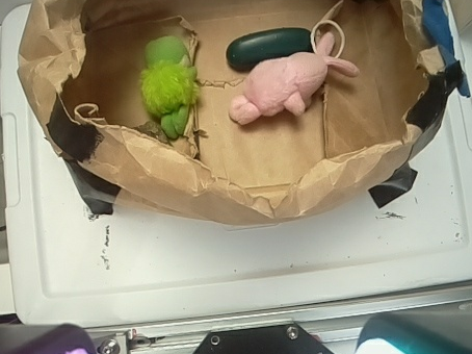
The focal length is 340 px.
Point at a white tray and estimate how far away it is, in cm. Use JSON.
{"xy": [127, 267], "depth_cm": 28.6}
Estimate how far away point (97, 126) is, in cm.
15.7
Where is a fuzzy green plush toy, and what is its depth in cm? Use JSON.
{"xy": [168, 86], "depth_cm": 25.3}
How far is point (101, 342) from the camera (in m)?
0.278
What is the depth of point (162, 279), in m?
0.284
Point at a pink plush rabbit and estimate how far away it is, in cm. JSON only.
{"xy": [280, 83], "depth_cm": 25.0}
